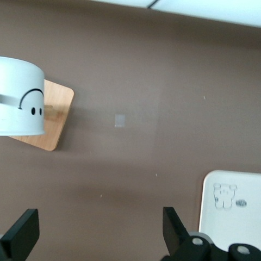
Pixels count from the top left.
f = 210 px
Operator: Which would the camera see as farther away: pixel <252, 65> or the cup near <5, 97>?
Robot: Pixel <252, 65> is the farther one.
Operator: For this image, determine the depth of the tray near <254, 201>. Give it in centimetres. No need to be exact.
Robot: Approximately 54 centimetres.
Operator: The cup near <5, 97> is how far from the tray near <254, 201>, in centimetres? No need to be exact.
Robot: It comes to 59 centimetres.
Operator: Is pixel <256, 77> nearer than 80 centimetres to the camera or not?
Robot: Yes.
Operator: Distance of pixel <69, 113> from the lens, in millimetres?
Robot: The camera is 511 millimetres from pixel <69, 113>.
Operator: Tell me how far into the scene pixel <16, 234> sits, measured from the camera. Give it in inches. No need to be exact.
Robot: It's roughly 4 inches from the lens.
